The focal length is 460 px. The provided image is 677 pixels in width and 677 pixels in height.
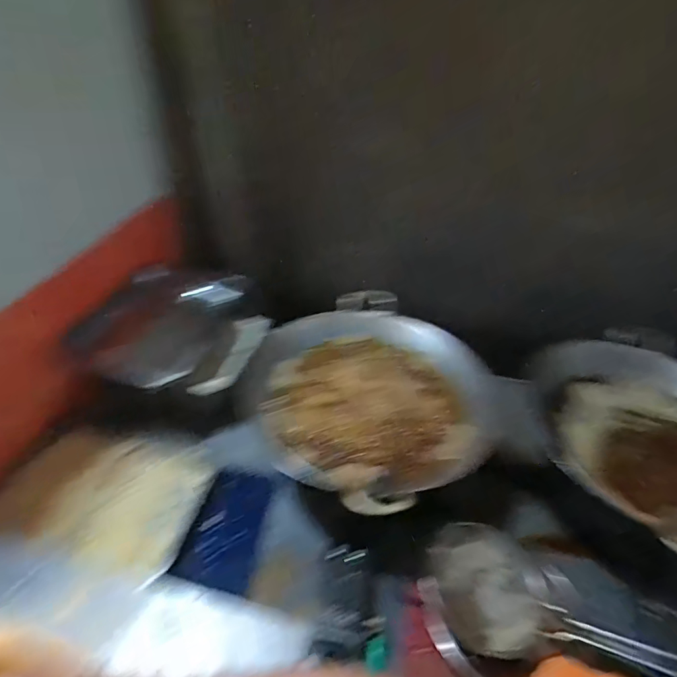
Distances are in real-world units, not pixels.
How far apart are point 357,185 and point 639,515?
85.0cm

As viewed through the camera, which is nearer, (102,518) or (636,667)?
(636,667)

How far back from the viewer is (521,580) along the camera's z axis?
795mm

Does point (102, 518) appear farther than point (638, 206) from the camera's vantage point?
Yes

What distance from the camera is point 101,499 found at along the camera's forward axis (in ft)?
2.728

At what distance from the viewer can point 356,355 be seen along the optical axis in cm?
101.7

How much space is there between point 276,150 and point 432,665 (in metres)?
1.083

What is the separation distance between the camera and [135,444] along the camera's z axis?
0.942m

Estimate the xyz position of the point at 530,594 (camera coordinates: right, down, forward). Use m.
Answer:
(0.329, 0.439, 0.781)

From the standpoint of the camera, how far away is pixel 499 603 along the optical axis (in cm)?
77.0

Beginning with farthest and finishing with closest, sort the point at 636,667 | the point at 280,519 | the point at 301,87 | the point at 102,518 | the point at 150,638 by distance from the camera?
the point at 301,87, the point at 280,519, the point at 102,518, the point at 636,667, the point at 150,638

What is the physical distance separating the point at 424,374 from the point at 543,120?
490 millimetres

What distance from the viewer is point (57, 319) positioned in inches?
35.78

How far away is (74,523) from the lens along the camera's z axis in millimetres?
782

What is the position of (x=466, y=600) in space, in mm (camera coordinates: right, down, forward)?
(220, 452, 786)

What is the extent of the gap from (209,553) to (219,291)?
0.622 metres

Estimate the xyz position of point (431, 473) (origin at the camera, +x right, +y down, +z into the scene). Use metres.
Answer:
(0.162, 0.236, 0.797)

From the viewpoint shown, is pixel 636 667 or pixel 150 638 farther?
pixel 636 667

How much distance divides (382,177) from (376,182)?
2.0 centimetres

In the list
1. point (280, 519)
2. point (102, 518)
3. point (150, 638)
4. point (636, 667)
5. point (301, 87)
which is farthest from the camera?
point (301, 87)

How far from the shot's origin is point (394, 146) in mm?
968

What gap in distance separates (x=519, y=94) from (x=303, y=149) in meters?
0.513

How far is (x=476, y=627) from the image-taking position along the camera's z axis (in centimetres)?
76.7
